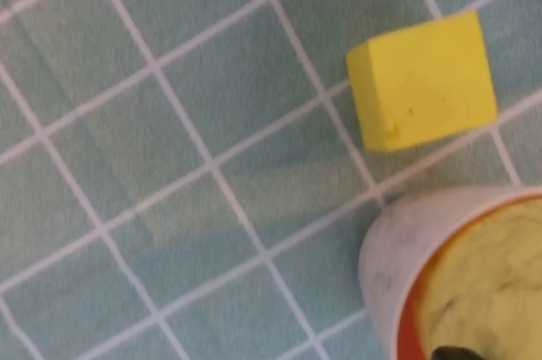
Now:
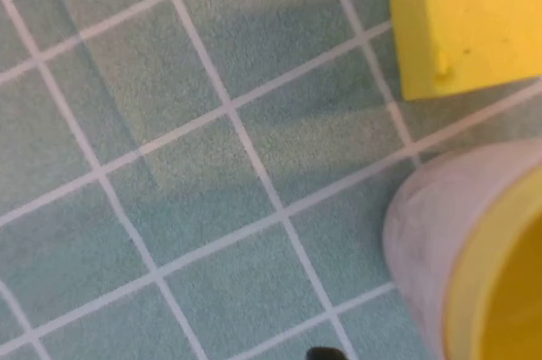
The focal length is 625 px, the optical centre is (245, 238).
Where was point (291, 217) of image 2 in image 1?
[273, 258]
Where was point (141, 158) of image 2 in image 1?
[137, 215]
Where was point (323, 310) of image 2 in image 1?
[307, 337]
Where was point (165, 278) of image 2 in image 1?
[165, 318]
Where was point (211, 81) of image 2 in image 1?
[194, 143]
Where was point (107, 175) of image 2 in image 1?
[109, 231]
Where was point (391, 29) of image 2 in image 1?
[349, 86]
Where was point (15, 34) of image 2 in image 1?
[21, 115]
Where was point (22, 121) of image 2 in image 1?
[31, 190]
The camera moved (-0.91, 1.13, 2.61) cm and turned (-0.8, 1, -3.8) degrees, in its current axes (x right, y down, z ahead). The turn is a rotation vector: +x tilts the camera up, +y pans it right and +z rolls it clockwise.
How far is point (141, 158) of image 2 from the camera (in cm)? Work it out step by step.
Match in image 1: (137, 215)
Lens distortion: small
Corrected for the turn = (137, 215) rotated by (0.8, -1, 3.8) degrees = (128, 199)
Disparity in y = 199 − 158 = 41 px
Pixels from centre = 199 − 238 = -39 px
Depth = (focal length × move down − pixels from centre × move ahead) ÷ disparity = (625 × 1.13 − (-39) × 2.61) ÷ 41 = (706.25 − (-101.79)) ÷ 41 = 808.04 ÷ 41 = 19.7 cm
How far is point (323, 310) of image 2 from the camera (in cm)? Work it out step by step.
Match in image 1: (307, 337)
Lens distortion: small
Corrected for the turn = (307, 337) rotated by (0.8, -1, 3.8) degrees = (290, 331)
Disparity in x = 290 − 323 = -33 px
Pixels from centre = 290 − 245 = 45 px
Depth = (focal length × move right − pixels from centre × move ahead) ÷ disparity = (625 × (-0.91) − 45 × 2.61) ÷ (-33) = (-568.75 − 117.45) ÷ (-33) = -686.2 ÷ (-33) = 20.8 cm
